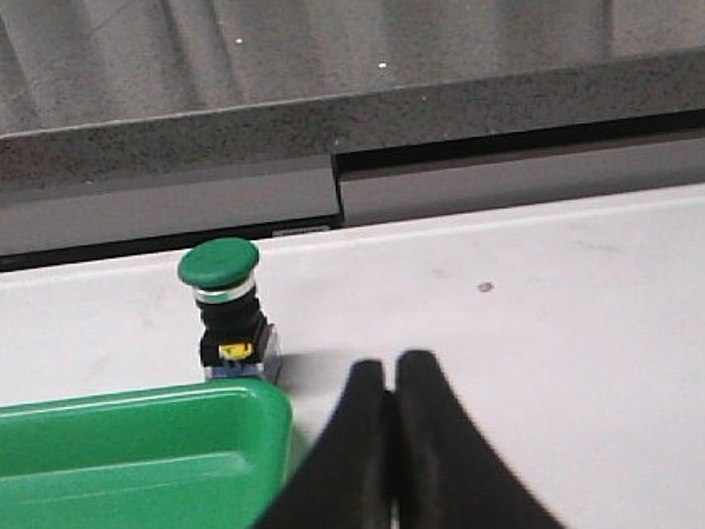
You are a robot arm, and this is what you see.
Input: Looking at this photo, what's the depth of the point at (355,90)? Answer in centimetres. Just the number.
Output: 51.1
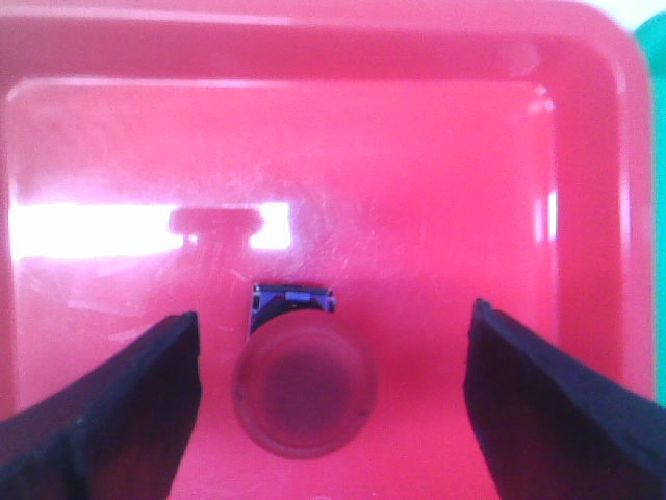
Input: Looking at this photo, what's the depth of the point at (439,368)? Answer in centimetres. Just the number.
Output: 21.4
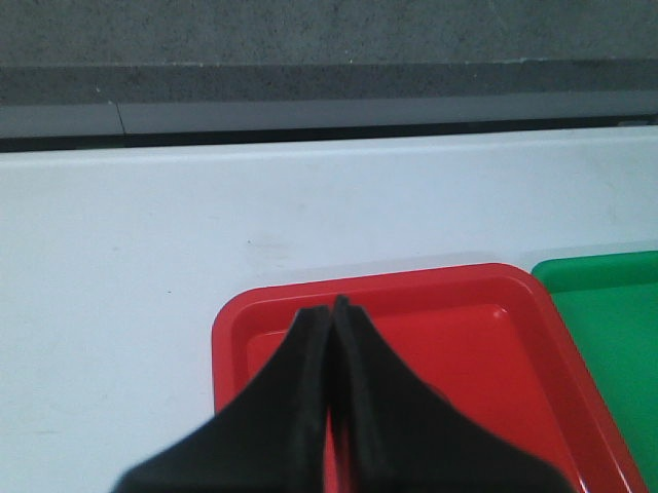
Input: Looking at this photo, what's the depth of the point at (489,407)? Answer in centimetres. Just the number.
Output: 37.2
